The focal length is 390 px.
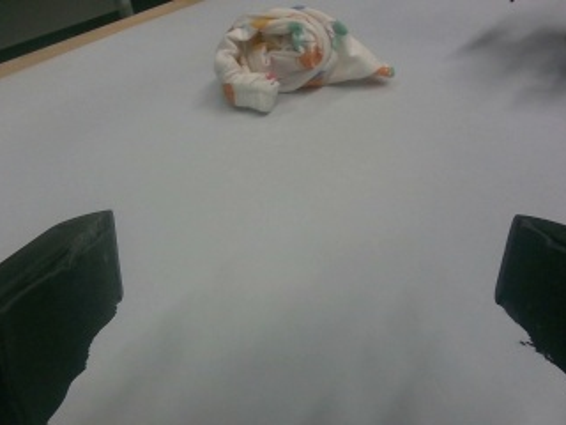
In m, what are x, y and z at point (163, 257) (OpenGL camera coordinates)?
(-0.063, -0.024, -0.201)

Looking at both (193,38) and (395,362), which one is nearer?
(395,362)

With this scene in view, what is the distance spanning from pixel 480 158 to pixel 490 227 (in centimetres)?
6.1

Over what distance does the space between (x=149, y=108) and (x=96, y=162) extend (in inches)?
2.84

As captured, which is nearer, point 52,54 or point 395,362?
point 395,362

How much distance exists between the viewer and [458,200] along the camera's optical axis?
0.731 ft

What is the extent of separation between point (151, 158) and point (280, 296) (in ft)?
0.471

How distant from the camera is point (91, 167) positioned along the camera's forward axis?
259 mm

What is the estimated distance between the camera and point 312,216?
0.218 meters

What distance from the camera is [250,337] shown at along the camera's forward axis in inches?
6.63

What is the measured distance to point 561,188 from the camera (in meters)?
0.228

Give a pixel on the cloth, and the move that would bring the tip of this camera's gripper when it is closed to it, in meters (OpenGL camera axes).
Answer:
[292,55], offset (0.001, 0.125, -0.175)

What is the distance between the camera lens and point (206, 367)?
6.27 inches

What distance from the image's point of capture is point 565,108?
286 millimetres

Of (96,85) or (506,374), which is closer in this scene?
(506,374)

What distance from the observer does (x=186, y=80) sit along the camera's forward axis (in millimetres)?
343

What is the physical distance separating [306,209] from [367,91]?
5.74 inches

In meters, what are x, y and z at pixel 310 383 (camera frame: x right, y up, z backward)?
(0.011, -0.069, -0.154)
